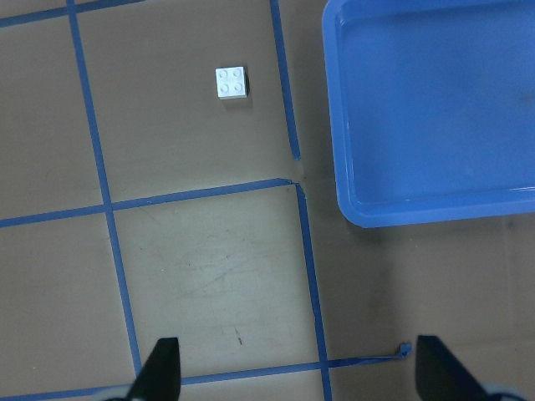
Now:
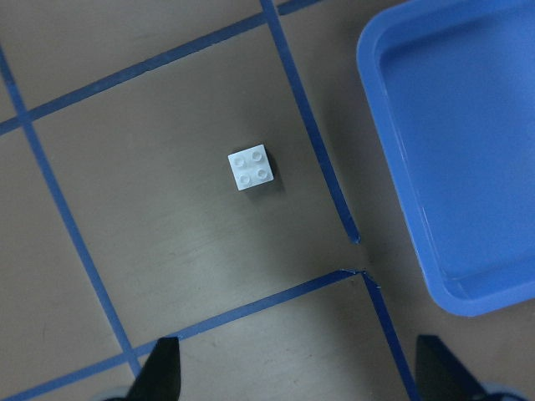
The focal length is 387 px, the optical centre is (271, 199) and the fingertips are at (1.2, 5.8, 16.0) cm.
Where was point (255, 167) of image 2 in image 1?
[233, 82]
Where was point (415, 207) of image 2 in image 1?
[341, 144]
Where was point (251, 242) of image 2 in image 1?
[219, 141]
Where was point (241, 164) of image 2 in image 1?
[223, 77]
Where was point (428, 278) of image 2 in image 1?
[339, 192]
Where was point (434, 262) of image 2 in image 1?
[346, 180]
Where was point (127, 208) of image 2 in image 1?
[133, 94]
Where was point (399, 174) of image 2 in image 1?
[336, 120]
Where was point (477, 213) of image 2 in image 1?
[388, 159]
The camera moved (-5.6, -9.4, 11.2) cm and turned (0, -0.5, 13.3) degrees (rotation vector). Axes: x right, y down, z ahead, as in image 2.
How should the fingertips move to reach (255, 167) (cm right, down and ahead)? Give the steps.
Match in image 1: (233, 82)
Lens distortion: small
With the camera's turn undone = (233, 82) rotated by (0, 0.5, -13.3) degrees = (211, 94)
Disparity in y = 94 - 167 = -73 px
Pixels from centre = 94 - 199 = -105 px
Depth = (focal length × move down - pixels from centre × move ahead) / disparity = (387 × (-9.4) - (-105) × 11.2) / (-73) = (-3637.8 - (-1176)) / (-73) = -2461.8 / (-73) = 33.7 cm
Right of the camera = (x - centre x) × depth / focal length = (255 - 271) × 33.7 / 387 = -1.4 cm
Down from the camera = (y - centre y) × depth / focal length = (167 - 199) × 33.7 / 387 = -2.8 cm
From the fingertips = (right, down, depth) - fingertips = (-1.4, -2.8, 33.7) - (1.2, 5.8, 16.0) = (-2.6, -8.6, 17.7) cm
Is that point where the fingertips would close? no
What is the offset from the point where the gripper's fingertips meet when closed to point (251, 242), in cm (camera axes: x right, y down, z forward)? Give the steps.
Match in image 1: (219, 141)
Lens distortion: small
With the camera's turn undone = (219, 141) rotated by (0, 0.5, -13.3) degrees = (210, 154)
Disparity in y = 154 - 242 = -88 px
Pixels from centre = 154 - 199 = -45 px
Depth = (focal length × move down - pixels from centre × move ahead) / disparity = (387 × (-9.4) - (-45) × 11.2) / (-88) = (-3637.8 - (-504)) / (-88) = -3133.8 / (-88) = 35.6 cm
Right of the camera = (x - centre x) × depth / focal length = (251 - 271) × 35.6 / 387 = -1.8 cm
Down from the camera = (y - centre y) × depth / focal length = (242 - 199) × 35.6 / 387 = 4.0 cm
From the fingertips = (right, down, depth) - fingertips = (-1.8, 4.0, 35.6) - (1.2, 5.8, 16.0) = (-3.0, -1.8, 19.6) cm
Is that point where the fingertips would close? no
